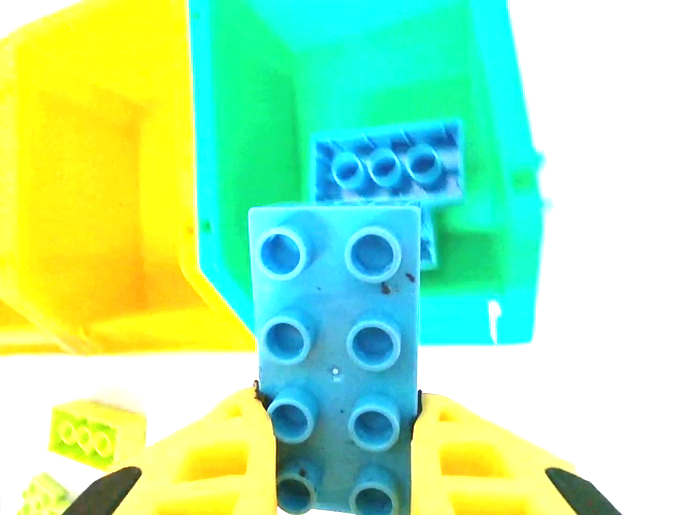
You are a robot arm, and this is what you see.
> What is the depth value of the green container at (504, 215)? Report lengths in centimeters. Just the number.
13.9
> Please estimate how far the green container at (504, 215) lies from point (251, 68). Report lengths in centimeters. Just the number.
13.7
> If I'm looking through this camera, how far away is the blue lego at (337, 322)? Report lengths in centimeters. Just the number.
7.8
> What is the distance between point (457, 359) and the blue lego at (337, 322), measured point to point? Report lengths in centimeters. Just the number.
14.4
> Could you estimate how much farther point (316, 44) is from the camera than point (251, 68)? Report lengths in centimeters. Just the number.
3.9
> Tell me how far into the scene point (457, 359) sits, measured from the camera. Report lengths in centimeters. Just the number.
20.5
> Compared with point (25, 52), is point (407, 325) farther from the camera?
No
